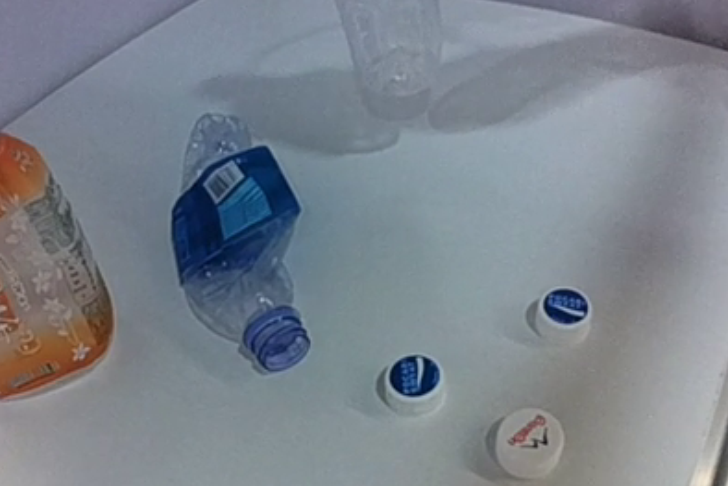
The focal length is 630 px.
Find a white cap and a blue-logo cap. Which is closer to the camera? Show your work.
White cap: at (527, 442), depth ≈ 26.9 cm
Blue-logo cap: at (416, 372), depth ≈ 30.3 cm
Depths: 26.9 < 30.3
Closer to the camera: white cap
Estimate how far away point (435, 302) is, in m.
0.351
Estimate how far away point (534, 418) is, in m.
0.276
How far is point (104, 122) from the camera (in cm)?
57.4
